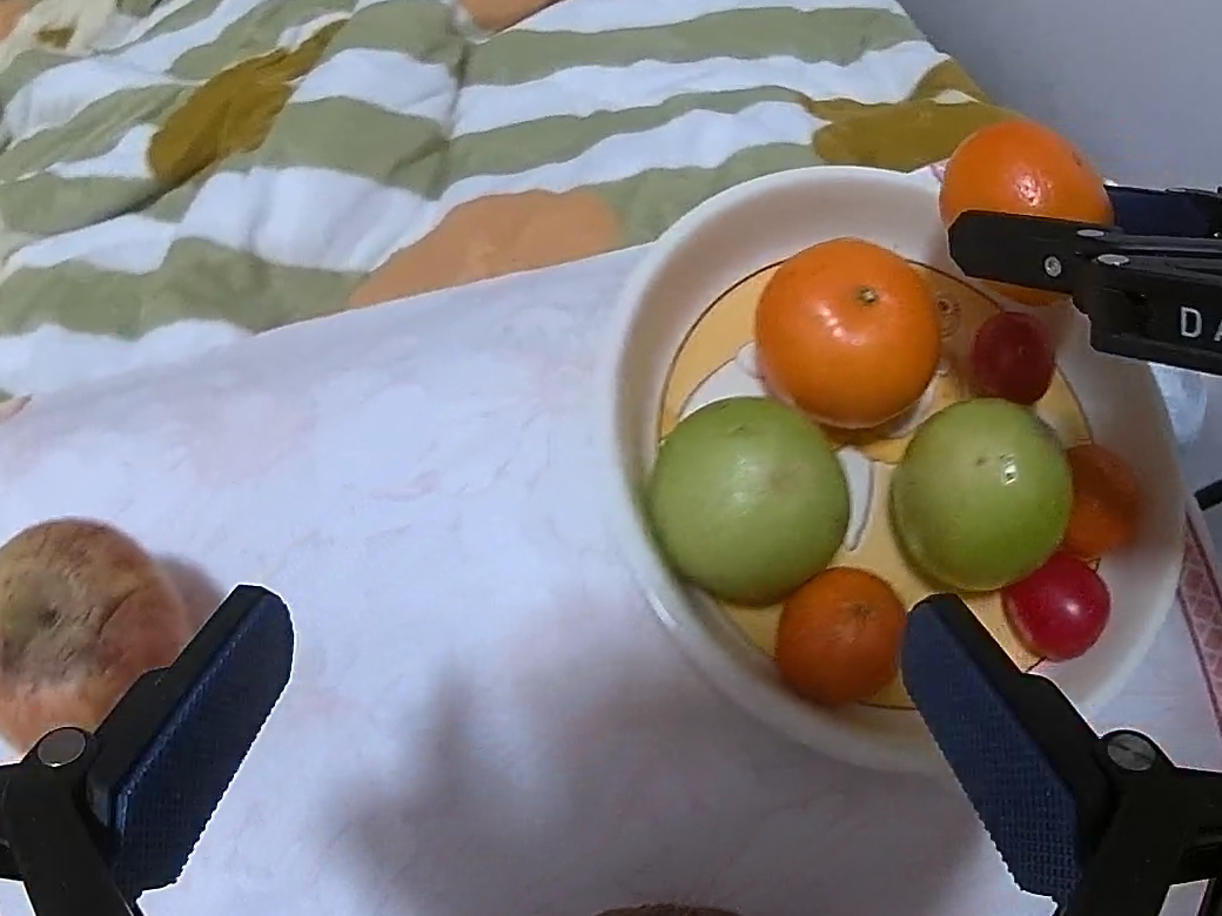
Q1. Can you estimate how wide the green round fruit near x=745, y=499 actually is, in centimetres?
A1. Maybe 4.8 centimetres.

